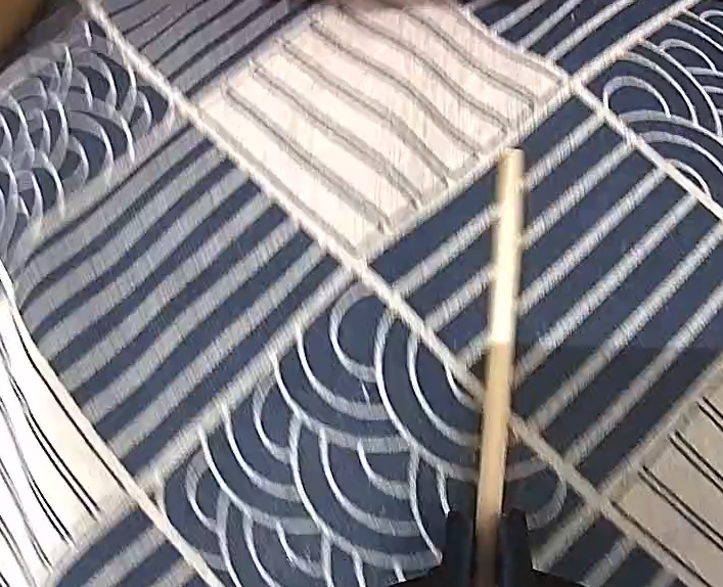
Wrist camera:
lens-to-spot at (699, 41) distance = 16.2 cm
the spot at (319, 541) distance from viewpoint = 13.2 cm
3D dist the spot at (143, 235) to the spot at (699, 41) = 17.2 cm
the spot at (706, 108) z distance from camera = 15.4 cm
